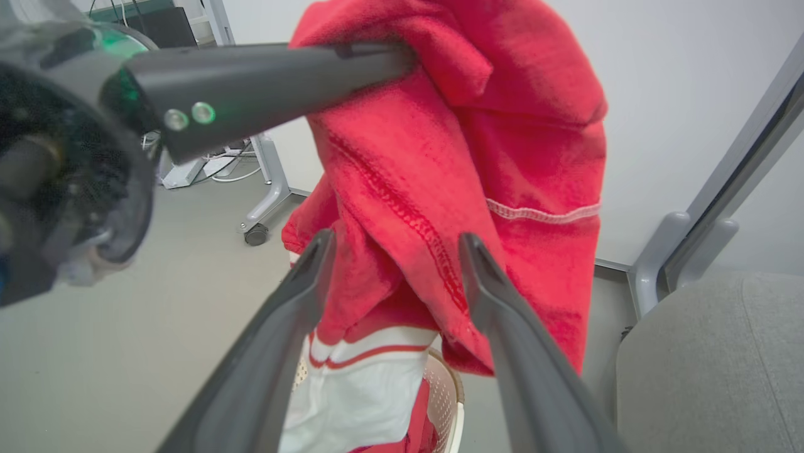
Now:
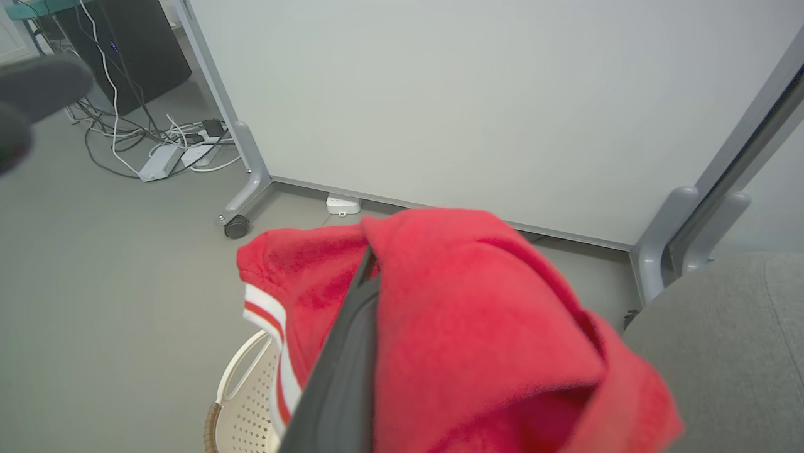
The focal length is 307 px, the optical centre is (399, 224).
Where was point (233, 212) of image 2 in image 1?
[254, 220]
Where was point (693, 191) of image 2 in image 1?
[685, 216]
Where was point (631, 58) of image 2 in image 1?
[627, 96]
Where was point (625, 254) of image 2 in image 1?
[623, 274]
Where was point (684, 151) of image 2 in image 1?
[676, 180]
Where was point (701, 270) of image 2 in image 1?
[688, 287]
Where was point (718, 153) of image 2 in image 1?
[707, 182]
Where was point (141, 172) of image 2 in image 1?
[165, 179]
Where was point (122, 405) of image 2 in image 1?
[143, 398]
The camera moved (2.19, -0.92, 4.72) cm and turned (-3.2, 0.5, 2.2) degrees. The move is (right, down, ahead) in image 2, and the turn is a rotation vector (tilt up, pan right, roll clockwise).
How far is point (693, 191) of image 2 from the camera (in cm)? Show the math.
In image 1: (685, 216)
Lens distortion: too large to triangulate
Depth ≈ 49.7 cm
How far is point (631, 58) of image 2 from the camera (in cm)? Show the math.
In image 1: (627, 96)
Lens distortion: too large to triangulate
Depth ≈ 41.0 cm
